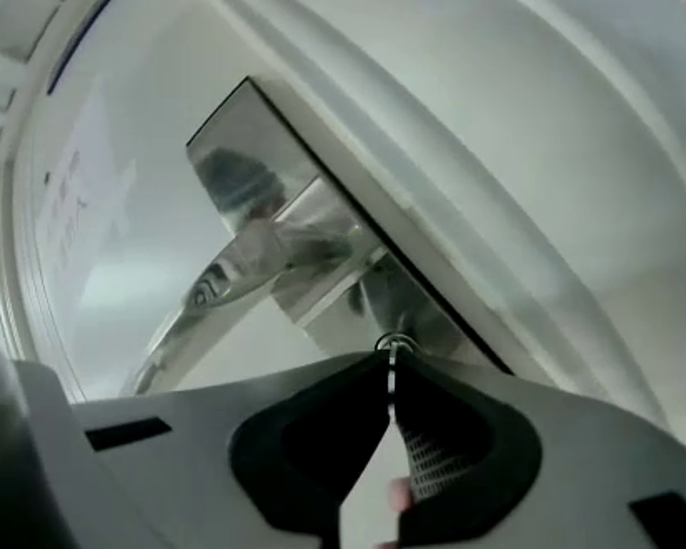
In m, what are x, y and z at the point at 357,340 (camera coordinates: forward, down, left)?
(0.133, 0.035, -0.007)

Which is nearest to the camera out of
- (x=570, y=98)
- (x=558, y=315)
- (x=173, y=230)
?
(x=570, y=98)

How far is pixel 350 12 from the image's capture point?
8.0 cm

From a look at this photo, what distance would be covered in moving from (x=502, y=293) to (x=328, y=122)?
0.400 feet

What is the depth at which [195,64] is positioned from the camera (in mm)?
155

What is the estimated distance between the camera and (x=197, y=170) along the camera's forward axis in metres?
0.161

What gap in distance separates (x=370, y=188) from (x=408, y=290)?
0.183ft

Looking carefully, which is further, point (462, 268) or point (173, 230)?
point (173, 230)

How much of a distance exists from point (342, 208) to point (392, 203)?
0.084 ft

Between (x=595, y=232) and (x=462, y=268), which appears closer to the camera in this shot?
(x=595, y=232)

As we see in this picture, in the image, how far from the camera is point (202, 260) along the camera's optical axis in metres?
0.170

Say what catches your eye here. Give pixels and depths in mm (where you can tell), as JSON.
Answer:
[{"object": "silver lever handle", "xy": [233, 273], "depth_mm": 81}, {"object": "small metal key", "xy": [392, 350]}]

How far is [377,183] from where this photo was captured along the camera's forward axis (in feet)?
0.402

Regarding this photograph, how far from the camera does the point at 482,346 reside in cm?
11.5

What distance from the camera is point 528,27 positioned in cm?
5.0

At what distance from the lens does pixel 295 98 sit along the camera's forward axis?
130 mm

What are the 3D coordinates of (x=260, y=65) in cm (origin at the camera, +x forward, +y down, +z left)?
(13.5, -13.7, 6.3)

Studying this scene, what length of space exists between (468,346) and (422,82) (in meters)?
0.124
